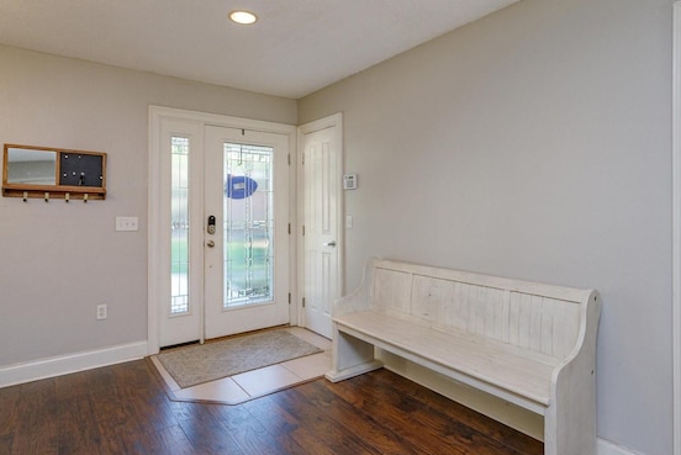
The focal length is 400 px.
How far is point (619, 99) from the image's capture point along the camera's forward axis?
6.06 feet

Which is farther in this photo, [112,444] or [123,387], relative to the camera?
[123,387]

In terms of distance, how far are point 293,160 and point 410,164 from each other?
163cm

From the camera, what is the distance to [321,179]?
153 inches

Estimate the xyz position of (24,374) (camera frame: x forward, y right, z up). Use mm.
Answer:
(2913, -2299, -1065)

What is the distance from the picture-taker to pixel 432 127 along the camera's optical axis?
276cm

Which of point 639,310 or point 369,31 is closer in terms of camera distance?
point 639,310

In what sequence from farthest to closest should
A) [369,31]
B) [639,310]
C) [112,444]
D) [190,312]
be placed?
1. [190,312]
2. [369,31]
3. [112,444]
4. [639,310]

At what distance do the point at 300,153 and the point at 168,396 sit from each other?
2.54 m

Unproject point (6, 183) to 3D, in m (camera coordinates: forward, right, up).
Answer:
(2.80, -2.34, 0.31)

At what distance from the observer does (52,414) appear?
8.06ft

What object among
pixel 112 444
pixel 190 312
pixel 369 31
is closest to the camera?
pixel 112 444

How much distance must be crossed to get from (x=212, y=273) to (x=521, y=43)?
3.07 metres

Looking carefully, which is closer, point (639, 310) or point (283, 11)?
point (639, 310)

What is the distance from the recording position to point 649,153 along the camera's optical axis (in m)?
1.76

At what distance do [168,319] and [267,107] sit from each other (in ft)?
7.31

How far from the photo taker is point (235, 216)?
3875 millimetres

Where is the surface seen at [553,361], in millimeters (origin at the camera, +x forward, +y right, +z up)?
(1990, 1065, -672)

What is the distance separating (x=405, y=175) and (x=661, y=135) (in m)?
1.56

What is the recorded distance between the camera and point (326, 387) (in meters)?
2.81

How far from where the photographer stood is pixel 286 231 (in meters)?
4.18

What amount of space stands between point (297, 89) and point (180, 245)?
1.84 meters

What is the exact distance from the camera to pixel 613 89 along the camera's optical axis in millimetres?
1868
